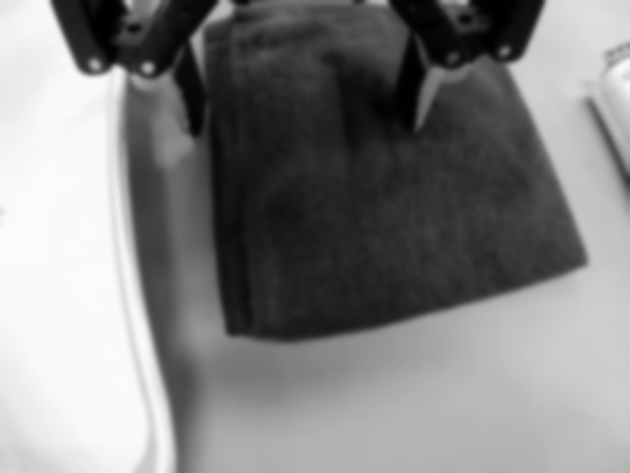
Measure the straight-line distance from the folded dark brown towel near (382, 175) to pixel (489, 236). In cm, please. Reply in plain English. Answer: 5.3 centimetres
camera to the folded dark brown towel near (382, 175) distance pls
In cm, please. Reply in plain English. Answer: Around 13.9 centimetres.
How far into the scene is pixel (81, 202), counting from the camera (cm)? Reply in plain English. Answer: That's 13.3 centimetres.
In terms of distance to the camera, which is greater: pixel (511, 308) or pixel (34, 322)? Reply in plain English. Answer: Pixel (511, 308).
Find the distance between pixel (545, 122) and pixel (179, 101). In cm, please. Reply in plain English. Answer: It's about 19.7 centimetres.
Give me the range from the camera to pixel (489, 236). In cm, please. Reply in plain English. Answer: Approximately 13.9 centimetres.
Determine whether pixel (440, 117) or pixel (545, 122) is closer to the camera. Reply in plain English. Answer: Pixel (440, 117), I think.
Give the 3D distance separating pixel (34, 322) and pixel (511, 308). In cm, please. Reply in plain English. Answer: 21.1 centimetres
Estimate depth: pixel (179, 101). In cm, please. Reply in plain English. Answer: 10.9 centimetres from the camera.
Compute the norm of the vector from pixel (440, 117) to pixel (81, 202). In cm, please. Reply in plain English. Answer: ~16.4 centimetres
